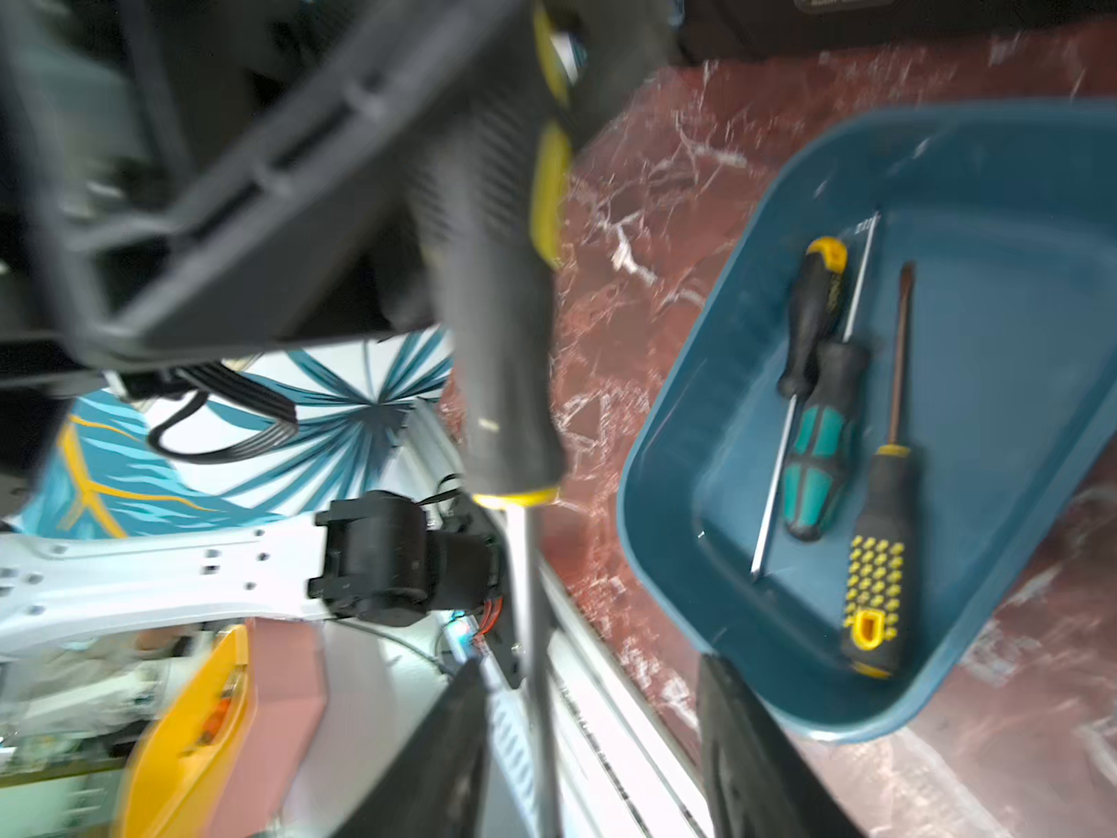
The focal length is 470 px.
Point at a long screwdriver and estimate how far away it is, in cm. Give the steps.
Location: (877, 623)
Edge pixels: (873, 677), (908, 262)
Apparent size = √((908 - 873)² + (677 - 262)²) = 416 px
True size ≈ 19.2 cm
Depth = focal length · true size / apparent size = 470 · 19.2 / 416 = 21.7 cm
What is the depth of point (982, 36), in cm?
25.6
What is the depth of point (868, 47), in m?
0.299
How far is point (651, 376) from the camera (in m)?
0.369
